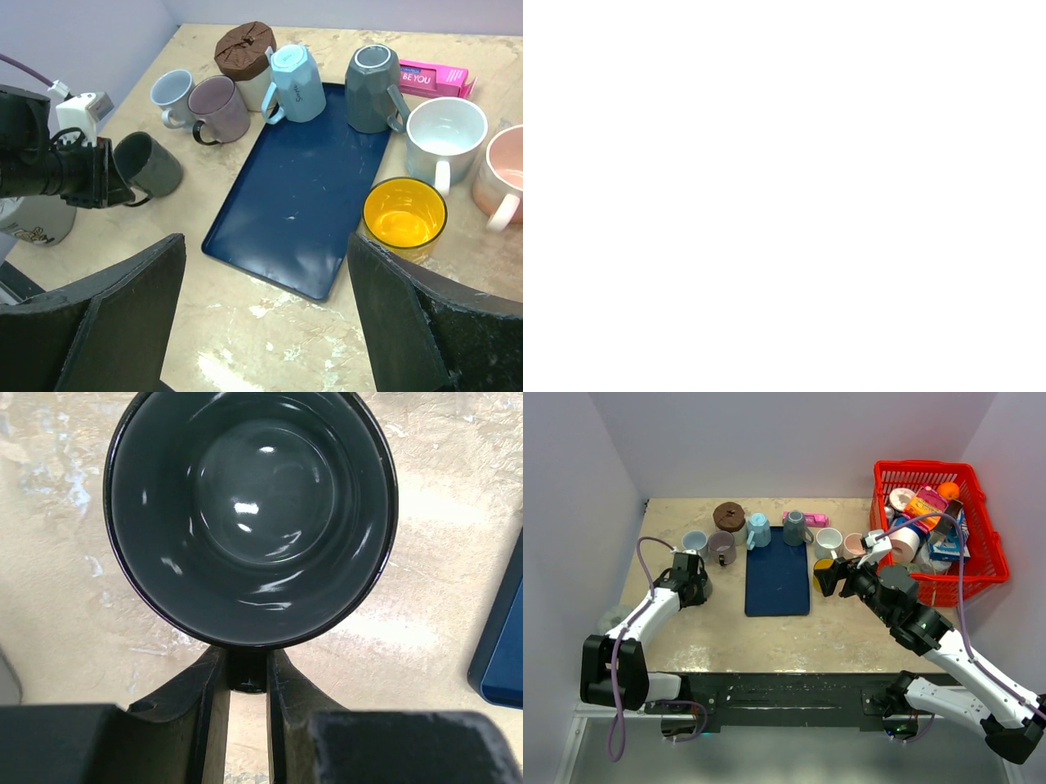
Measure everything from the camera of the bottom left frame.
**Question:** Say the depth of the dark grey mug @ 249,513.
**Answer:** around 12.5cm

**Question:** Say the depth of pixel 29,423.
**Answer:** around 18.0cm

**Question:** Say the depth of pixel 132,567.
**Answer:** around 9.9cm

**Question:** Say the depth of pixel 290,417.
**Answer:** around 10.6cm

